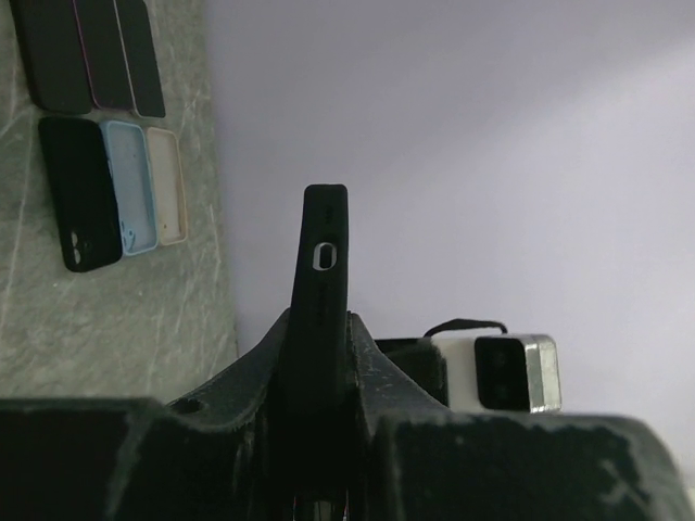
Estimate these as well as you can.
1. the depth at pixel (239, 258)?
around 88.2 centimeters
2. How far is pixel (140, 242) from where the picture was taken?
around 56.8 centimeters
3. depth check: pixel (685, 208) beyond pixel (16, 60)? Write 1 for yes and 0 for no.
1
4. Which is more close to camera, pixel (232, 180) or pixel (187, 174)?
pixel (187, 174)
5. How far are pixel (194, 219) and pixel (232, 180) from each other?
around 16.7 centimeters
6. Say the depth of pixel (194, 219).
around 71.5 centimeters
